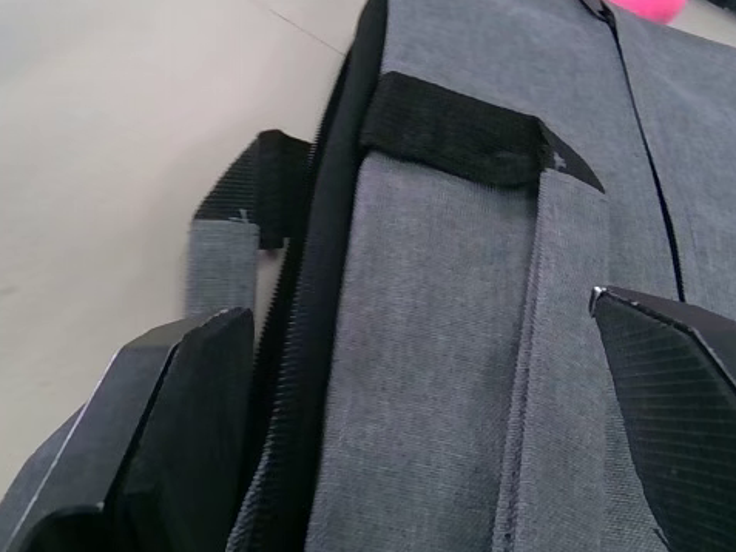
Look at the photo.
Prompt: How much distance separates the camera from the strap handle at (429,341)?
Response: 12.0 cm

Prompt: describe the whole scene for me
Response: A grey fabric bag with black trim and a long black zip lies on a pale, smooth surface, with grey and black straps on it and beside it. Dark gripper fingers come in from the lower left and right. Part of something bright pink shows at the top right edge.

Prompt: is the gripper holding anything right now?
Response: It doesn't look like it; the fingers are wide apart over the fabric with nothing clearly clamped between them, though I can't tell if they're touching it.

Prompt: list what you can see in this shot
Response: A grey fabric bag with black trim, zips and straps, a pale surface, part of a bright pink object, and two dark gripper fingers.

